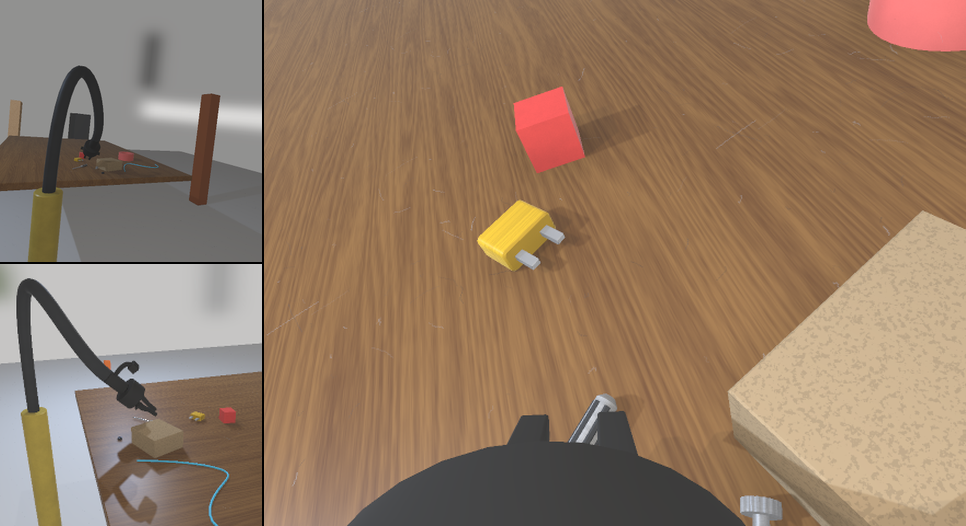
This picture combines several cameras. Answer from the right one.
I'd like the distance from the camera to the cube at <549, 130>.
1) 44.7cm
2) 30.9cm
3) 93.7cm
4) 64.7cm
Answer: 2
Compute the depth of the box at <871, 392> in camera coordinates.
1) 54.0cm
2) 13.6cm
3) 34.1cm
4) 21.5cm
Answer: 2
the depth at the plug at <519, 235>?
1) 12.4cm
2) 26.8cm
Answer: 2
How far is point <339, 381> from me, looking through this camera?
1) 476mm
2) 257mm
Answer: 2
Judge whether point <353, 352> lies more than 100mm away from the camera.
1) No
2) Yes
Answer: 2
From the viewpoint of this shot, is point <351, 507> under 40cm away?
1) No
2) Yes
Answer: 2
